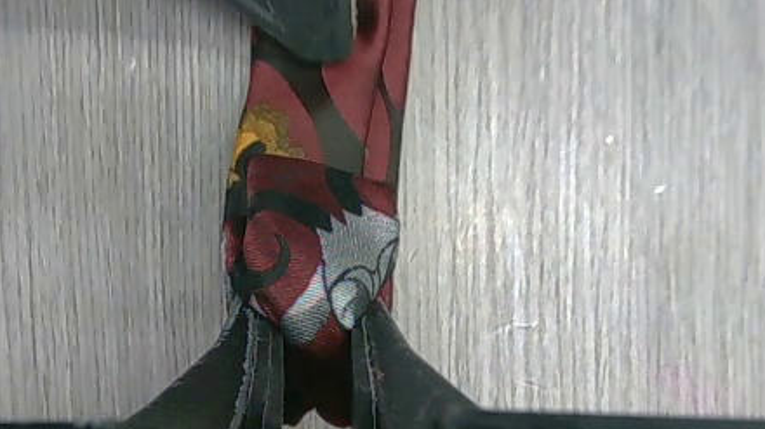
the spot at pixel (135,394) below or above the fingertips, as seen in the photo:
Below.
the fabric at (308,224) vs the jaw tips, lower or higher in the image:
Higher.
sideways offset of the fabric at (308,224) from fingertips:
0.1 centimeters to the left.
